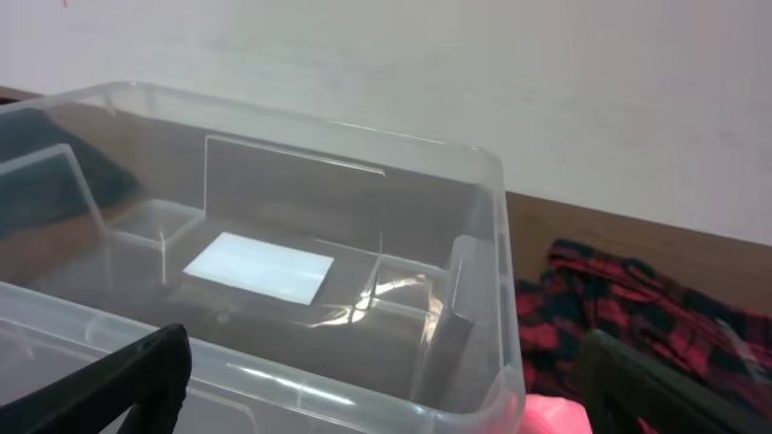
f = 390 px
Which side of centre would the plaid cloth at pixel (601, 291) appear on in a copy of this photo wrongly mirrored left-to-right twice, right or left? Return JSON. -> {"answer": "right"}
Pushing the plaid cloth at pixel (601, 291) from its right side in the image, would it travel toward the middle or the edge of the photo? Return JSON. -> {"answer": "the middle"}
